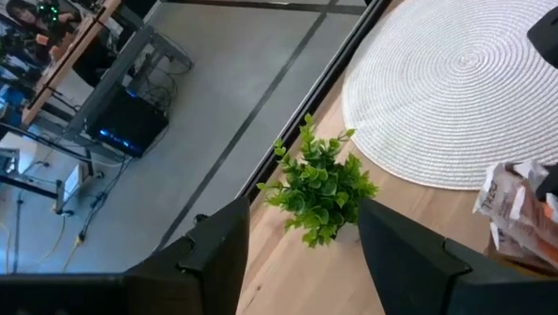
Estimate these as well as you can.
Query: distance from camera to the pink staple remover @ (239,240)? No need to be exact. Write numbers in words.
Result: No pink staple remover visible
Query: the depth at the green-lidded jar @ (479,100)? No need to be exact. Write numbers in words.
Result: Not visible
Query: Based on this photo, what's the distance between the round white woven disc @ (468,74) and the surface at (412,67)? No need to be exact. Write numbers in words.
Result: Eight centimetres
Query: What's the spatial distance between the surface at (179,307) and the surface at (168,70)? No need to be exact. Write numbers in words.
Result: Three hundred fifty-six centimetres
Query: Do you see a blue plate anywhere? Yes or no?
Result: No
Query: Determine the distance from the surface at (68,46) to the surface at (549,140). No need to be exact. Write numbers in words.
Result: Three hundred four centimetres
